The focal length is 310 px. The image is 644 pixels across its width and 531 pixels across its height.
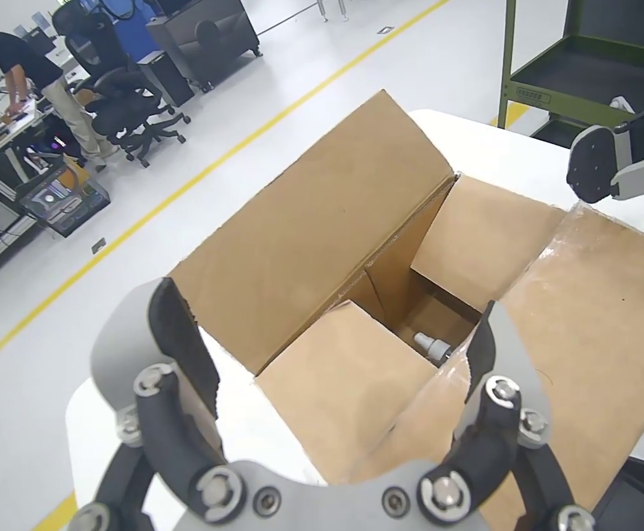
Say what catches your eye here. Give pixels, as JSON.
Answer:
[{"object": "small bottle", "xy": [432, 345]}]

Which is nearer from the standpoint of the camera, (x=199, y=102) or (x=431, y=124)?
(x=431, y=124)

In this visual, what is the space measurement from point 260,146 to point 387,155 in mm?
2085

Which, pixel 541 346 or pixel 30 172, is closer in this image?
pixel 541 346

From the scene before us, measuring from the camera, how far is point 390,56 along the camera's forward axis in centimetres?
235.0

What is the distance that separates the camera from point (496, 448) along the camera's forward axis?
6.5 centimetres

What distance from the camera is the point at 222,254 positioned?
299mm

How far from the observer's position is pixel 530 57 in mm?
1796

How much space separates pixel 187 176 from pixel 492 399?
8.493 ft

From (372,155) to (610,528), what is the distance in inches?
30.23

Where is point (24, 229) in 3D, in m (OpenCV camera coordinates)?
(-2.585, -0.321, 2.604)

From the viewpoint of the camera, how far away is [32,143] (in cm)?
254.6

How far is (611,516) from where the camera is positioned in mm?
451

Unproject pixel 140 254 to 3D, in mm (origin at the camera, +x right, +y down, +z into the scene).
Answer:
(-1155, -69, 1956)

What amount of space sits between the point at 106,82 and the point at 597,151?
322.8 centimetres

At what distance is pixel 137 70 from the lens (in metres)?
2.60

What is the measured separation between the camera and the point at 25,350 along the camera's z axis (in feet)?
5.93
